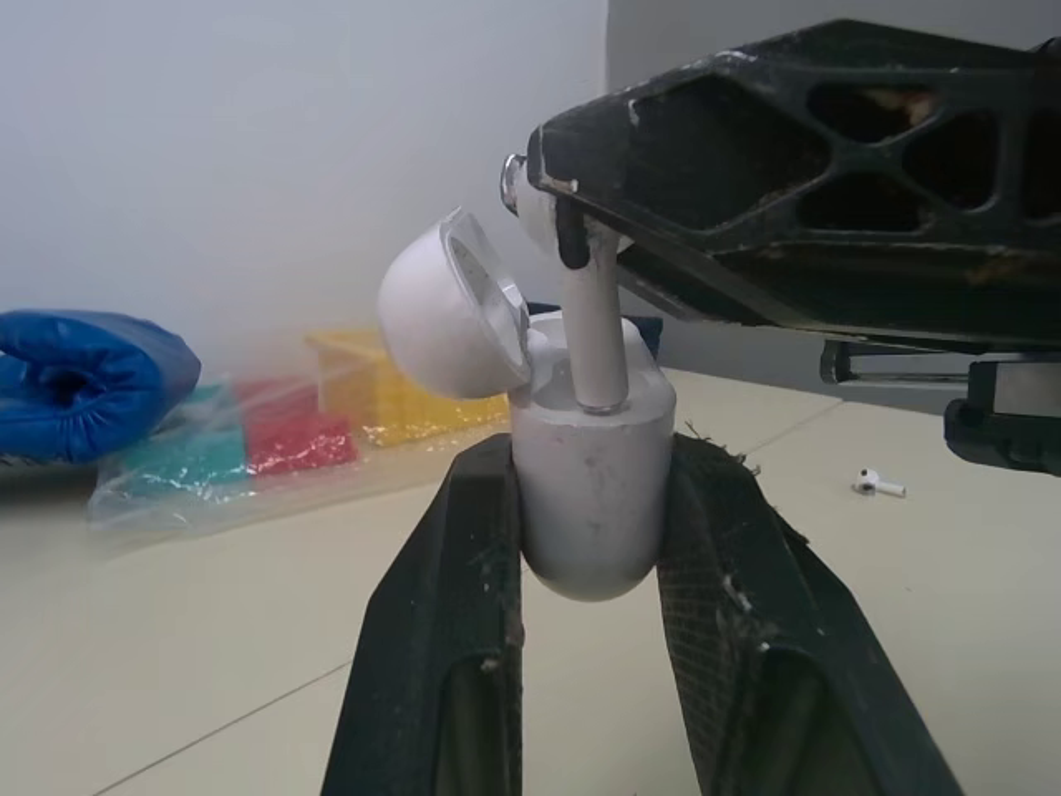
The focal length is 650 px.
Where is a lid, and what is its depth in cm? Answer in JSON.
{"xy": [440, 307], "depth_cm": 6.8}
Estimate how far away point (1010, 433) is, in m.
0.102
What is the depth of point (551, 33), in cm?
82.9
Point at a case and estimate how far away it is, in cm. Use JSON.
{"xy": [594, 513], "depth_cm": 7.7}
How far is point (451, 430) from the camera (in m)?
0.509
